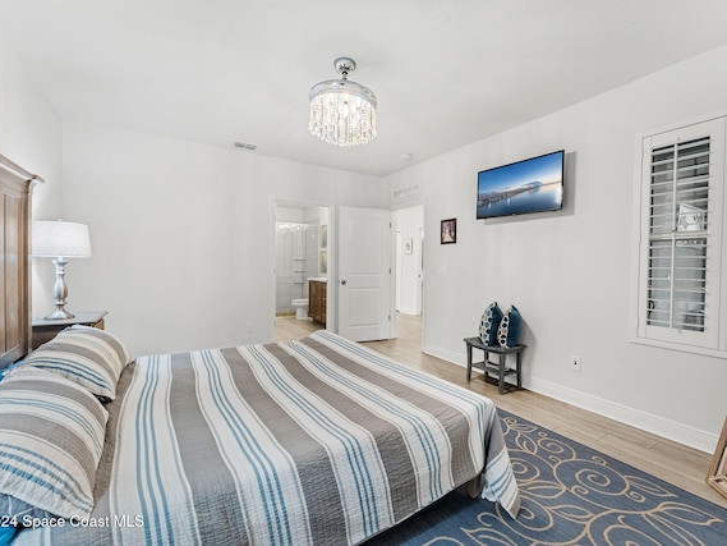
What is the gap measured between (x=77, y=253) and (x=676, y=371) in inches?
169

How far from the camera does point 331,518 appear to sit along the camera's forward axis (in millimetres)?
1220

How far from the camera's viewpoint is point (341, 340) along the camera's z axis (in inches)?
108

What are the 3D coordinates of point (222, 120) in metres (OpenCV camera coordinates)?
(-1.34, -1.46, 3.43)

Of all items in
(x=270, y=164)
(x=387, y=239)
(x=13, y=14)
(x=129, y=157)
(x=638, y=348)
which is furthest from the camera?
(x=387, y=239)

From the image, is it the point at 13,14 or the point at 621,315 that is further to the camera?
the point at 621,315

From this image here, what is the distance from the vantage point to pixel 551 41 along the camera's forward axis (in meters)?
2.09

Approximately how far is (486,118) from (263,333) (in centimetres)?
353

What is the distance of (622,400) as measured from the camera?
2600mm

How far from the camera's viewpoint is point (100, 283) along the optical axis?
3.74 meters

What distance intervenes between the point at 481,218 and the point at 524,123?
98cm

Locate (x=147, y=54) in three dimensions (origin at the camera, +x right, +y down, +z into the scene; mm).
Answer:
(-1403, -1428, 2362)

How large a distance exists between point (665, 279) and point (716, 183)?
2.22 feet

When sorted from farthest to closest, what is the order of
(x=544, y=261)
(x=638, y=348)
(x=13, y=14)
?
(x=544, y=261)
(x=638, y=348)
(x=13, y=14)

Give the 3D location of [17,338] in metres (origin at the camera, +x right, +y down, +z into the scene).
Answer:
(-2.02, 0.38, 2.15)

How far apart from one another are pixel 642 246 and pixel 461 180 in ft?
6.62

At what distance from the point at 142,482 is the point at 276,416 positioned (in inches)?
21.1

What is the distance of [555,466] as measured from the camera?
2014 mm

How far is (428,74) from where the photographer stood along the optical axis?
2.49m

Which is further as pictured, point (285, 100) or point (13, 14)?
point (285, 100)

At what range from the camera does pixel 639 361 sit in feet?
8.24

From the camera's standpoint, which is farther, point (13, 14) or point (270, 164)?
point (270, 164)

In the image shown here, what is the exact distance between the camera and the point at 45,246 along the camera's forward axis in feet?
8.14
